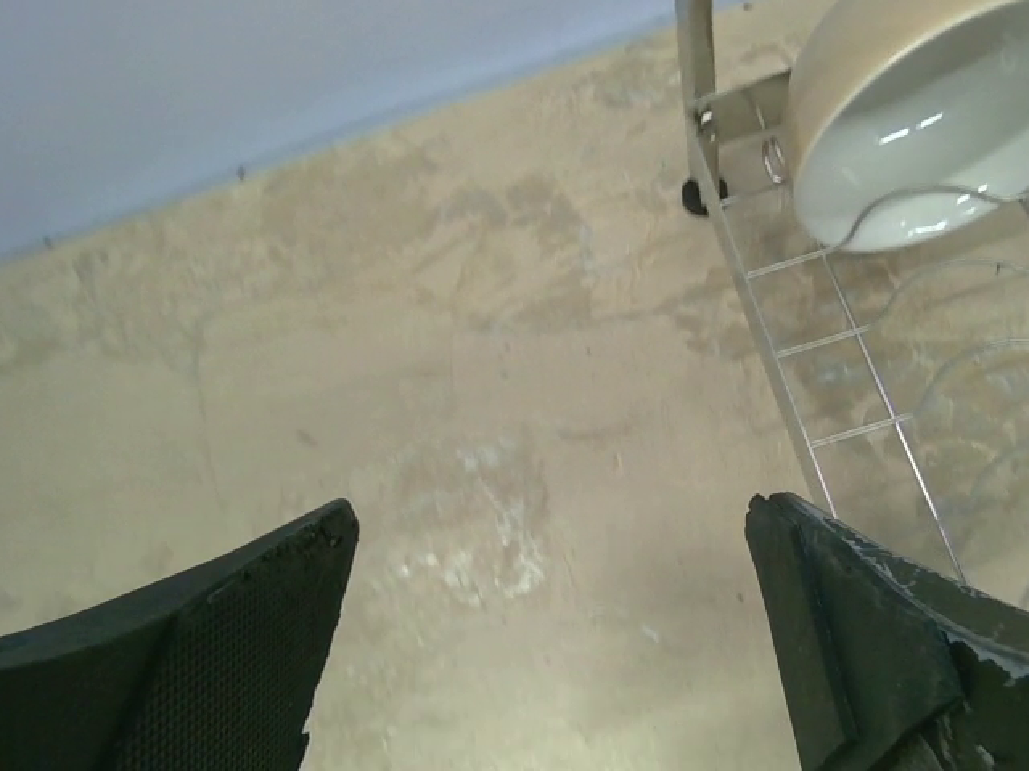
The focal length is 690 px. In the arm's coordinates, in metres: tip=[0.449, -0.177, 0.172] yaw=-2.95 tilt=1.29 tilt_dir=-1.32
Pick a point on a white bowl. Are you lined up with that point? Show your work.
White bowl: at (954, 92)
Spot straight below the gripper: (651, 612)
Gap right in the image ≈ 0.128 m
Gap up in the image ≈ 0.166 m
Image right, in the arm's axes = (cos(yaw), sin(yaw)) = (cos(-2.95), sin(-2.95)) = (-0.982, -0.190)
Image up, in the arm's axes = (-sin(yaw), cos(yaw)) = (0.190, -0.982)
Move = gap right * image right + gap up * image up = 0.128 * (-0.982, -0.190) + 0.166 * (0.190, -0.982) = (-0.094, -0.187) m
Target = tip + move = (0.449, -0.177) + (-0.094, -0.187) = (0.355, -0.364) m
Distance to move = sqrt((-0.094)^2 + (-0.187)^2) = 0.209 m
Lined up (within 0.02 m)? 0.209 >= 0.02, so no
